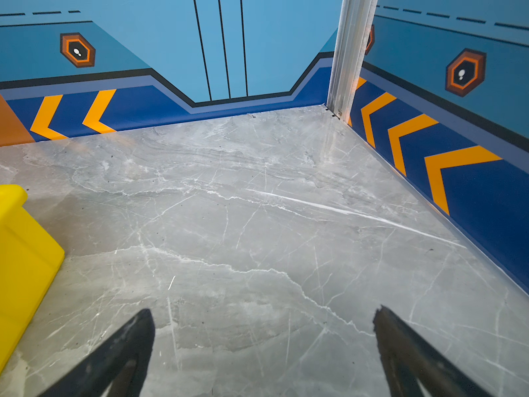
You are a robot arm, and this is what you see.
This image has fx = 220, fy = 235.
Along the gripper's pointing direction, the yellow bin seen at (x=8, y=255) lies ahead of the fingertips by 6cm.
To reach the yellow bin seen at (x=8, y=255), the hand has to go left.
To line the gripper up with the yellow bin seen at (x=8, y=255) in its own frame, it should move 18cm left and 2cm down.
